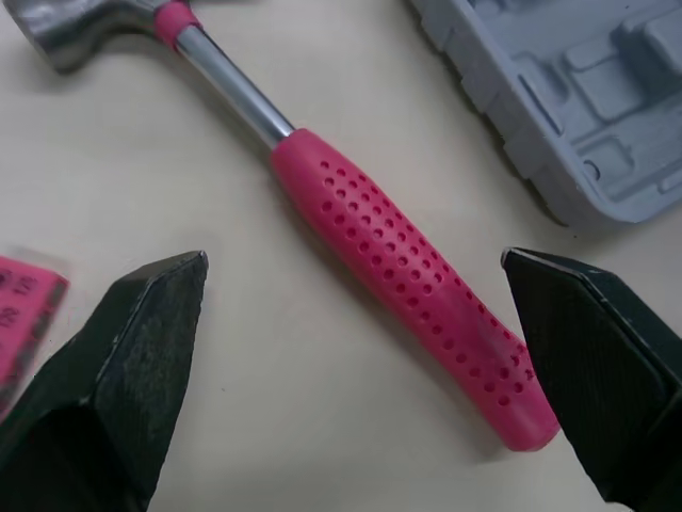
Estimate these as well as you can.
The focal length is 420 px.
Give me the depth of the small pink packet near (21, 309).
0.100 m
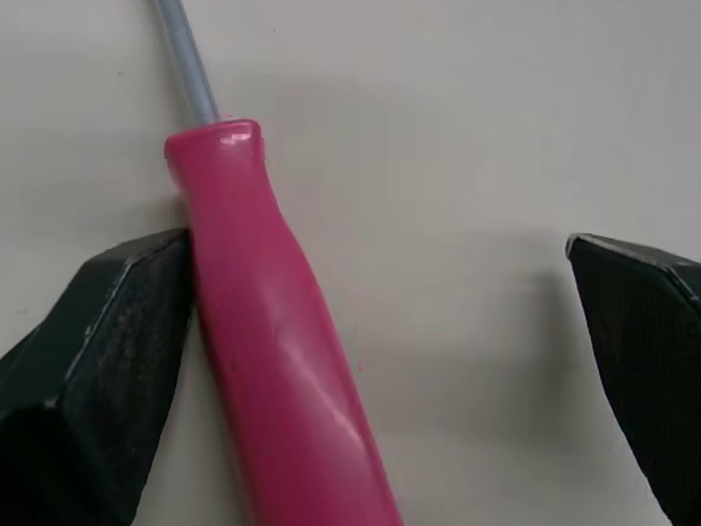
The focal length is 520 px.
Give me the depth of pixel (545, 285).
0.105 m
